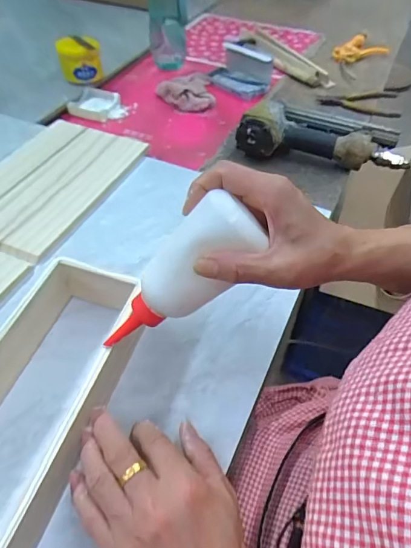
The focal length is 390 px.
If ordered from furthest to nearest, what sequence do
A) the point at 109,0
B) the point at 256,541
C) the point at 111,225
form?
the point at 109,0 → the point at 111,225 → the point at 256,541

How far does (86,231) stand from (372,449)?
427 mm

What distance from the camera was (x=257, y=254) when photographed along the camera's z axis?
27.5 cm

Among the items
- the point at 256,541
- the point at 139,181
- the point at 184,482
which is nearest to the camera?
the point at 184,482

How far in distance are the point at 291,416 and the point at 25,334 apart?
0.27 metres

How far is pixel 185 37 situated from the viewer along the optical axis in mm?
883

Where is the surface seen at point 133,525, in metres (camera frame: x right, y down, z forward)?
(-0.046, 0.161, 0.252)

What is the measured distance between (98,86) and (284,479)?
0.74m

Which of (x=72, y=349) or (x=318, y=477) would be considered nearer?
(x=318, y=477)

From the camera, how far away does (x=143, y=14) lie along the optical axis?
39.92 inches

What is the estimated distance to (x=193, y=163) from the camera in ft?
2.18

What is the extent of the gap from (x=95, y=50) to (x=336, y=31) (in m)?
0.63

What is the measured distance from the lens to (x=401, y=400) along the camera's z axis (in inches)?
6.24

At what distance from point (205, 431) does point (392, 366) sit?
216 mm

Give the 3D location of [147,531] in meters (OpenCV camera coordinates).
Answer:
(-0.037, 0.162, 0.248)

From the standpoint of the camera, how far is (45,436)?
1.116 feet

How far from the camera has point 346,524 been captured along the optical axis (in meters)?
0.15

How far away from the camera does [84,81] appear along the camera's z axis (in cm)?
76.3

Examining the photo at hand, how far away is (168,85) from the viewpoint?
78.0cm

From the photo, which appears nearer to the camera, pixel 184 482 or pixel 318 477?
pixel 318 477

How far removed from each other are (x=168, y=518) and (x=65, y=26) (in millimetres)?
1077

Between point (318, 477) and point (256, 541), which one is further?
point (256, 541)

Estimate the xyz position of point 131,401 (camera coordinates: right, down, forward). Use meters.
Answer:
(-0.069, 0.118, 0.368)
